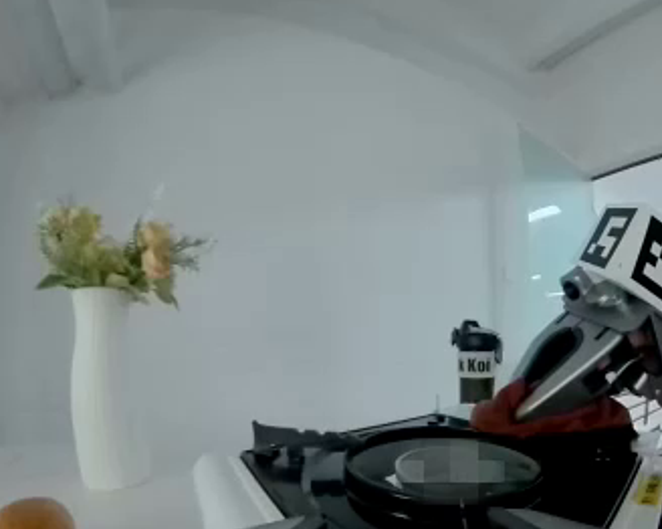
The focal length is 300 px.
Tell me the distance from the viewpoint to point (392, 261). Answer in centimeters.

Roughly 124.8cm.

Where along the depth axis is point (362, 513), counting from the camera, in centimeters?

Its depth is about 11.3cm.

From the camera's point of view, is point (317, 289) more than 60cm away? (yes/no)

Yes.

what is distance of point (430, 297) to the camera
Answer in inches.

Depth: 49.4in.

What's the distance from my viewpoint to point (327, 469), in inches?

I'd estimate 6.4in.

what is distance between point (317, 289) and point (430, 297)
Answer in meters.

About 0.484m.

